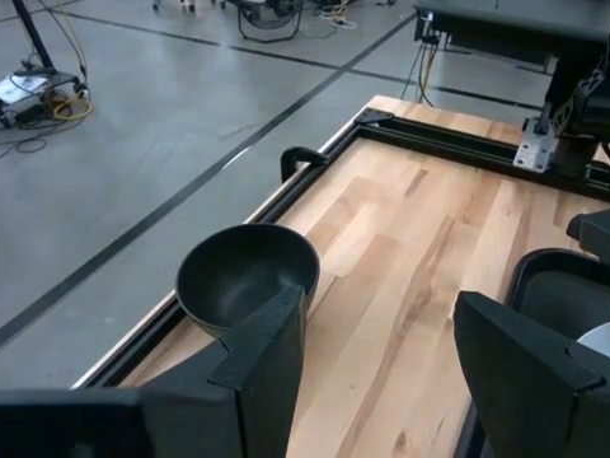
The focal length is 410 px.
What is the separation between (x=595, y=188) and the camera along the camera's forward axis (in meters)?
0.59

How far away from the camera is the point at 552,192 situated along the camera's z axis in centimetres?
61.4

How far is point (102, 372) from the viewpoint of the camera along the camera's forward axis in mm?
434

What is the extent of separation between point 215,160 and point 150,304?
0.95m

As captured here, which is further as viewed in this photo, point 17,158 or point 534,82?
point 534,82

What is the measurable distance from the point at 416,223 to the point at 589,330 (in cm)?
25.1

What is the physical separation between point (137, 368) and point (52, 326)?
134.7 cm

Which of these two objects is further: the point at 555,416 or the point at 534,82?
the point at 534,82

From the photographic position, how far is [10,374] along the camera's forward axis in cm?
142.7

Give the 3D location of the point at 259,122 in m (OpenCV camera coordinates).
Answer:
(-0.270, -0.651, 2.566)

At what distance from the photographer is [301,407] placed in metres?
0.40

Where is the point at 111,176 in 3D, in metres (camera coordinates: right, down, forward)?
(-1.004, -0.275, 2.243)

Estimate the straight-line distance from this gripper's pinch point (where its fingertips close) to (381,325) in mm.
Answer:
372

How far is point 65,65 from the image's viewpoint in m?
3.26

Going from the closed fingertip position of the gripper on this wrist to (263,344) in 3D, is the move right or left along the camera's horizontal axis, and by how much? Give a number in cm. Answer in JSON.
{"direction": "left", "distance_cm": 2.7}

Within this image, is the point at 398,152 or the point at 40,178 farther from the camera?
the point at 40,178

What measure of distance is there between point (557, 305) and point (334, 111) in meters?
2.32

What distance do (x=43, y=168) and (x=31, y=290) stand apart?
2.981 feet

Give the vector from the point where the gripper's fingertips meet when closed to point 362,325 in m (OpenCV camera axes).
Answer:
(0.046, 0.089, 0.357)

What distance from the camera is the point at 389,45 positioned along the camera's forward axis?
3.41 metres

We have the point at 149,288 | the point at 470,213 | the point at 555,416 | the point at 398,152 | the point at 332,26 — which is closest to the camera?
the point at 555,416

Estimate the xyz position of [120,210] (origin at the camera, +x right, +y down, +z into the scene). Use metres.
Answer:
(-0.868, -0.087, 2.029)

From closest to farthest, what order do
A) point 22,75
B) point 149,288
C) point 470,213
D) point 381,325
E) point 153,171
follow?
point 381,325 → point 470,213 → point 149,288 → point 153,171 → point 22,75

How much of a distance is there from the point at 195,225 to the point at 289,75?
1.65m

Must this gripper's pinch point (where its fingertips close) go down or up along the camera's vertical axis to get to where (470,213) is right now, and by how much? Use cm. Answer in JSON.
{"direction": "up", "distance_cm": 4.4}

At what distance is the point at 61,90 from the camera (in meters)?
2.85

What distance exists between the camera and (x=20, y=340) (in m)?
1.53
